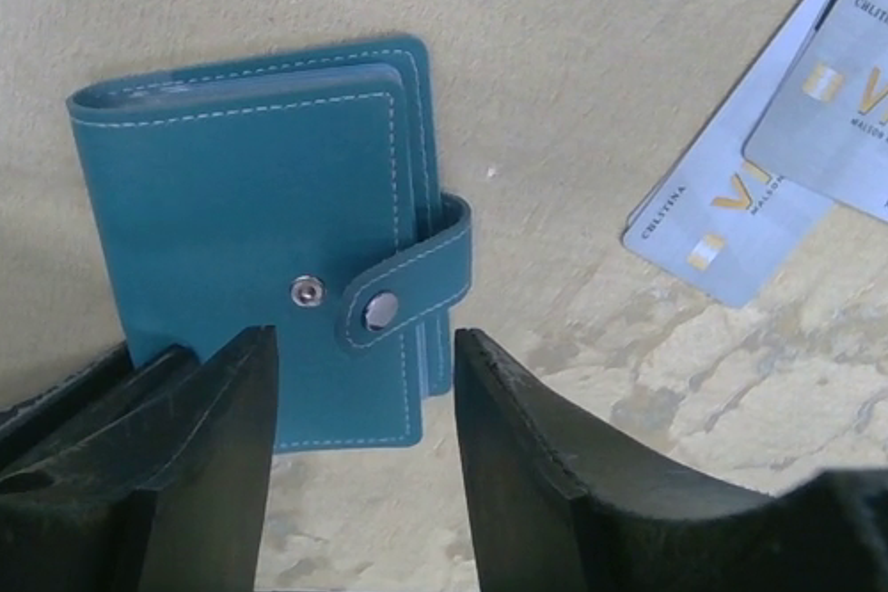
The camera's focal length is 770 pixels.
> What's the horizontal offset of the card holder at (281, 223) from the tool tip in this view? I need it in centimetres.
2.0 centimetres to the left
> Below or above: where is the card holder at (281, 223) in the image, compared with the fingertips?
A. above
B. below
A
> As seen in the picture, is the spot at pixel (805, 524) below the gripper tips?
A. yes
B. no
A
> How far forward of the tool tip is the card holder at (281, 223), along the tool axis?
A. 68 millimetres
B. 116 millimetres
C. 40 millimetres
C
